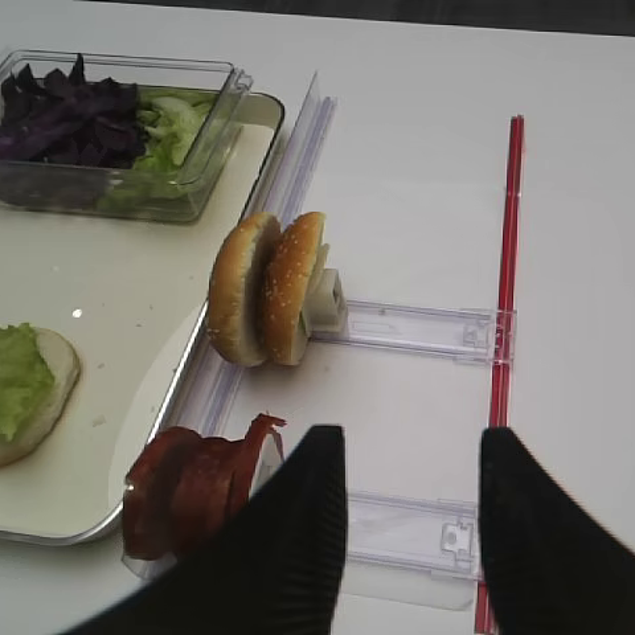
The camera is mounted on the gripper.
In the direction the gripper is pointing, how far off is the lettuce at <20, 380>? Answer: 22.1 centimetres
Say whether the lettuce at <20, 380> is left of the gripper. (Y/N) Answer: Y
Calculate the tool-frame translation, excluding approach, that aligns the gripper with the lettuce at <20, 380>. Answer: left 21.6 centimetres, down 10.1 centimetres
